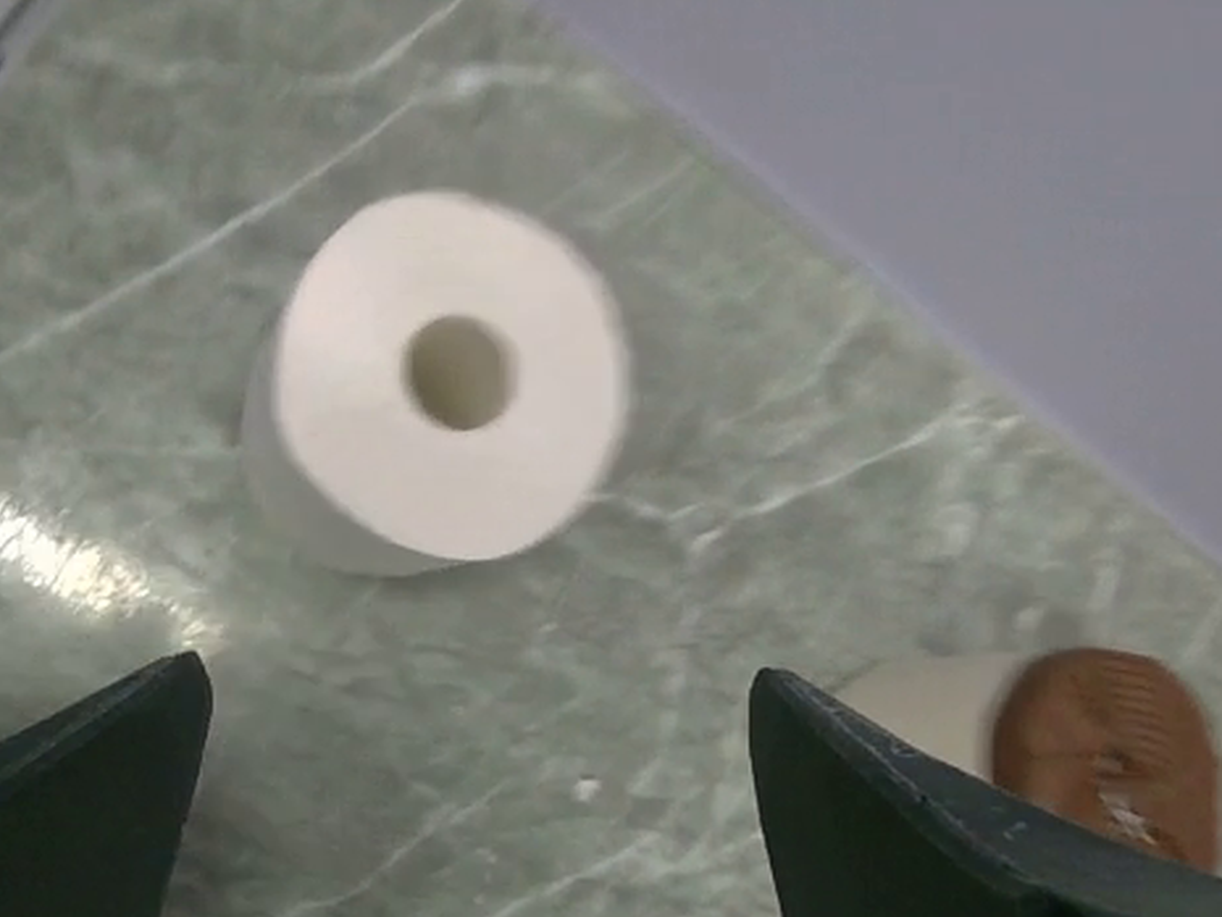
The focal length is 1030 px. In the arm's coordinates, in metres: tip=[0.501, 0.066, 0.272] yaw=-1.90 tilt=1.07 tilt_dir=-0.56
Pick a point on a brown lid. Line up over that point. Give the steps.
Brown lid: at (1099, 739)
Where the gripper would land: (243, 693)
Gap right in the picture ≈ 0.286 m
Gap up in the picture ≈ -0.013 m
Picture right, in the arm's axes = (cos(yaw), sin(yaw)) = (cos(-1.90), sin(-1.90)) = (-0.323, -0.946)
Picture up, in the arm's axes = (-sin(yaw), cos(yaw)) = (0.946, -0.323)
Move = gap right · picture right + gap up · picture up = 0.286 · (-0.323, -0.946) + (-0.013) · (0.946, -0.323) = (-0.105, -0.266) m
Goal = tip + move = (0.501, 0.066) + (-0.105, -0.266) = (0.396, -0.200) m
Distance to move = √((-0.105)² + (-0.266)²) = 0.286 m
Already lined up (within 0.02 m)? 0.286 ≥ 0.02, so no
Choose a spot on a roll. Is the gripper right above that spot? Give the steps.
Roll: at (440, 390)
Where the gripper would land: (243, 693)
Gap right in the picture ≈ 0.044 m
Gap up in the picture ≈ 0.095 m
Picture right, in the arm's axes = (cos(yaw), sin(yaw)) = (cos(-1.90), sin(-1.90)) = (-0.323, -0.946)
Picture up, in the arm's axes = (-sin(yaw), cos(yaw)) = (0.946, -0.323)
Move = gap right · picture right + gap up · picture up = 0.044 · (-0.323, -0.946) + 0.095 · (0.946, -0.323) = (0.076, -0.072) m
Goal = tip + move = (0.501, 0.066) + (0.076, -0.072) = (0.577, -0.006) m
Distance to move = √(0.076² + (-0.072)²) = 0.105 m
Lined up (within 0.02 m)? 0.105 ≥ 0.02, so no
